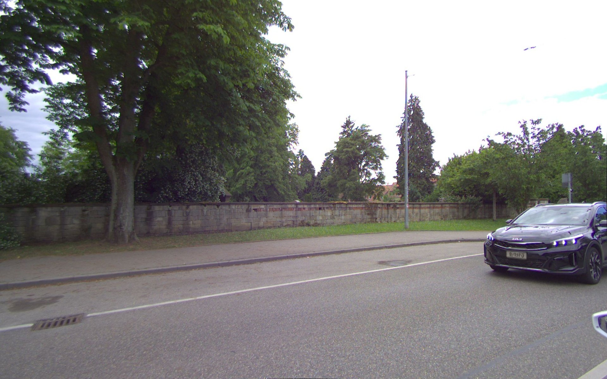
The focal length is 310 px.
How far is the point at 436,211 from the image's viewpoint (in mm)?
23668

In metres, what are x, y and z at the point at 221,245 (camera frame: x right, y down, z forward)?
(-2.75, 1.70, 10.15)

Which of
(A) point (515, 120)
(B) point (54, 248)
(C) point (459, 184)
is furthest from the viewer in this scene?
(C) point (459, 184)

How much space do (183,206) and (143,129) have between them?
11.1ft

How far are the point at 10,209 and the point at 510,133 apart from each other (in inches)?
985

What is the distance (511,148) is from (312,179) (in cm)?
5698

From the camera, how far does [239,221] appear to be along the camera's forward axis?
1466 centimetres

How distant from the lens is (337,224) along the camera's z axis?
17.1 metres

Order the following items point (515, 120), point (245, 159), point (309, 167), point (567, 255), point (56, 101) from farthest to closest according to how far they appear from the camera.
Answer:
point (309, 167) > point (245, 159) > point (515, 120) > point (56, 101) > point (567, 255)

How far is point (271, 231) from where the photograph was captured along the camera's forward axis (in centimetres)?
1330

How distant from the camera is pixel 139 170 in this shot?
12.4 m

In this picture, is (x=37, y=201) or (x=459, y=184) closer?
(x=37, y=201)

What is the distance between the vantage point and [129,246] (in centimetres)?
971

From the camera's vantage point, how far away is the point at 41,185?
12145 millimetres

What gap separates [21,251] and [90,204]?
10.9 feet

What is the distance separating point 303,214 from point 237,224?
380 cm

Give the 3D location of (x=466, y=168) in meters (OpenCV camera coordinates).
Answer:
(14.52, -2.03, 28.14)

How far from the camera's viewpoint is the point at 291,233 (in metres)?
12.9

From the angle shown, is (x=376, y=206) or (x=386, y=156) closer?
(x=376, y=206)

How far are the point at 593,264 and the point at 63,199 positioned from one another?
16899mm

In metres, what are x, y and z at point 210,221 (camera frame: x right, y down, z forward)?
(-4.26, 1.27, 13.94)

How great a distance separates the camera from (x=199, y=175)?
13995 millimetres

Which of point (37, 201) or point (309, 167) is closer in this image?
point (37, 201)
